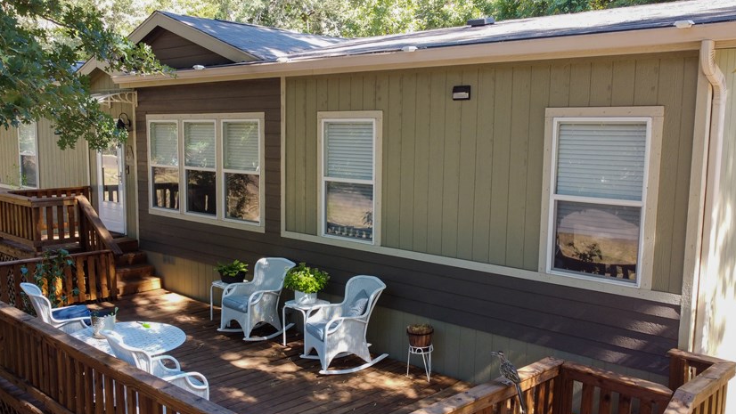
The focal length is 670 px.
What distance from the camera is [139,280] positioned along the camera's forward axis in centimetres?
940

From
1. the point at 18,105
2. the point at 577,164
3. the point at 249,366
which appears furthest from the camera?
the point at 249,366

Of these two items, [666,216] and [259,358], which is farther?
[259,358]

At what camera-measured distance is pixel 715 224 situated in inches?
187

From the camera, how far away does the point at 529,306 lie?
5.56m

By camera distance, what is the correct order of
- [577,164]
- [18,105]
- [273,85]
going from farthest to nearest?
[273,85]
[577,164]
[18,105]

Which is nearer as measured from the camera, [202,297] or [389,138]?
[389,138]

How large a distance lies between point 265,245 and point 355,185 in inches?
63.6

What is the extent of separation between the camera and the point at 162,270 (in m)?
9.49

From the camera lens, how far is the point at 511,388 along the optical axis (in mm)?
3961

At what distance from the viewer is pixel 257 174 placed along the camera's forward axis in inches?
318

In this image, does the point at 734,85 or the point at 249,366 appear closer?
the point at 734,85

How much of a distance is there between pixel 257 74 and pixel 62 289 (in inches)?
146

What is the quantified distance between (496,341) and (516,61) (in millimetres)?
2351

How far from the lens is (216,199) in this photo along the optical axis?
860 centimetres

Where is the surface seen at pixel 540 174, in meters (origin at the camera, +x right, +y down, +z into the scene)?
(1.37, -0.26, 5.39)

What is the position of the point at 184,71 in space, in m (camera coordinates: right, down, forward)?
(-2.24, -1.65, 8.22)

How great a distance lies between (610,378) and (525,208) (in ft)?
5.60

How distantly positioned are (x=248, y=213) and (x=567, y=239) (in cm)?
421

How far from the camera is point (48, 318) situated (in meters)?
6.18

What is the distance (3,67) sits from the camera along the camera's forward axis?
392cm

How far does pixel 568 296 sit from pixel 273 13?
77.1 ft

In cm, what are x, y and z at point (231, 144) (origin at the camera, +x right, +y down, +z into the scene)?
(-170, -78, 839)
